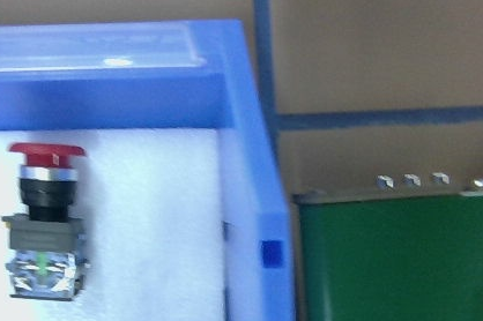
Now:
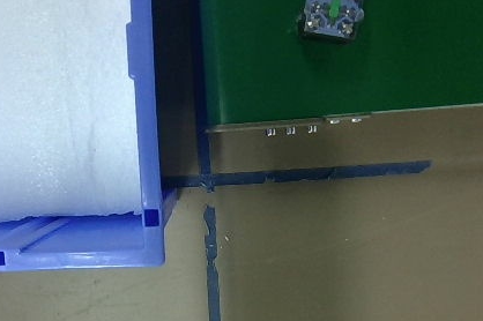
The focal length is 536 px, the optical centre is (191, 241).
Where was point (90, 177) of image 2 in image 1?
out of view
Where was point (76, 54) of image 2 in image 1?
out of view
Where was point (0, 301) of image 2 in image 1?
out of view
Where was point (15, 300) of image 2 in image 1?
out of view
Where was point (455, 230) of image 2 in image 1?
out of view
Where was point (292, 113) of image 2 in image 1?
out of view
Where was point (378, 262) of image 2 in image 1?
out of view
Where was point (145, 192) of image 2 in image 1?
out of view
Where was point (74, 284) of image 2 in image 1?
out of view
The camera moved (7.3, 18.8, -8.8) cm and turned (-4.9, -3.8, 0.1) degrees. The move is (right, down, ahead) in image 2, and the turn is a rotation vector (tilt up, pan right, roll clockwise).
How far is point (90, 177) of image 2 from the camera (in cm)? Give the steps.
In image 1: out of view, so can't triangulate
Depth by eye ≈ 41.7 cm
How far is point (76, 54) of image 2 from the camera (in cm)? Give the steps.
In image 1: out of view, so can't triangulate
Depth by eye ≈ 40.1 cm
